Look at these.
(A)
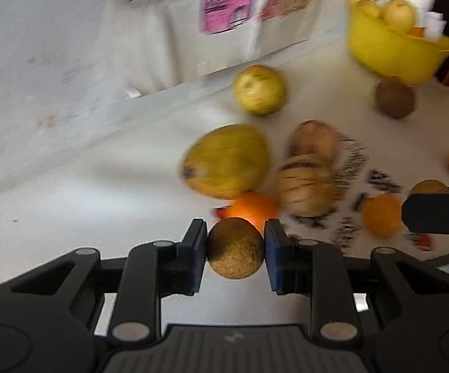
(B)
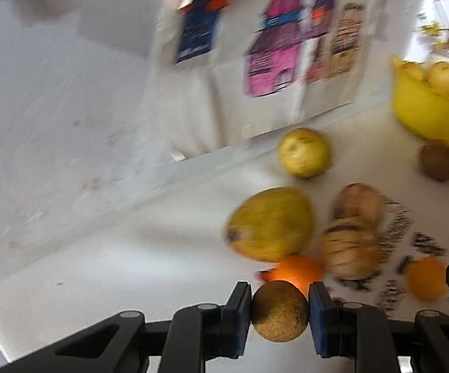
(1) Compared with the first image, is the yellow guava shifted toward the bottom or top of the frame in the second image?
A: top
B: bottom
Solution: B
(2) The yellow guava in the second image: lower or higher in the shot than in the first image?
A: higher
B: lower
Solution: B
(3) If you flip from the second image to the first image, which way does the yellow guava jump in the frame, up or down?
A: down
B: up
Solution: B
